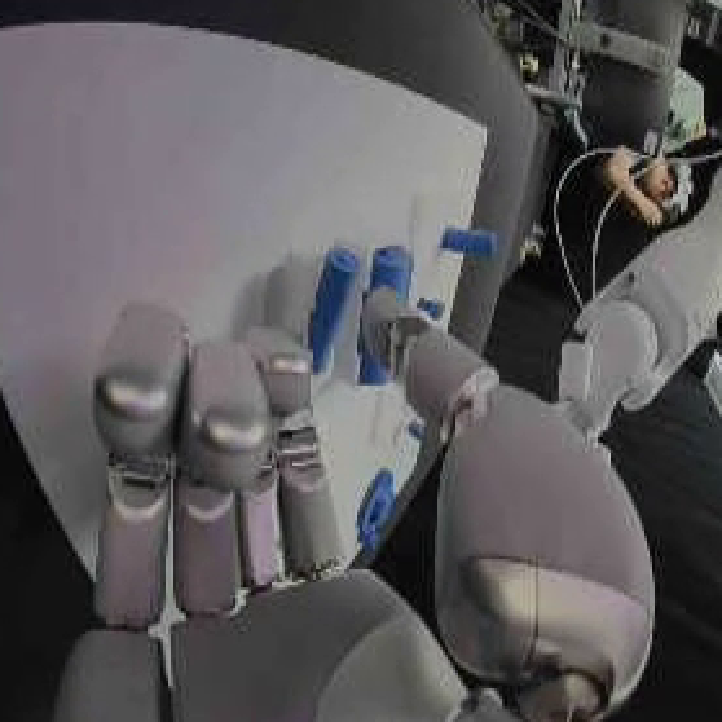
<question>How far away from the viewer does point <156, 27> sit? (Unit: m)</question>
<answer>0.070 metres.</answer>
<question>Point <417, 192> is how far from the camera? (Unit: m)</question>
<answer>0.227 metres.</answer>
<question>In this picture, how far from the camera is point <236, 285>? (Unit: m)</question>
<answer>0.126 metres.</answer>
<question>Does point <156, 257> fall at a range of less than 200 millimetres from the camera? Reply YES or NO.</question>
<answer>YES.</answer>
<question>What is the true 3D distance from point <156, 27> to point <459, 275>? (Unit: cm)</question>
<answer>35.2 centimetres.</answer>
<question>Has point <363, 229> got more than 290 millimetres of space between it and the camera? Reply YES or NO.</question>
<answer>NO.</answer>
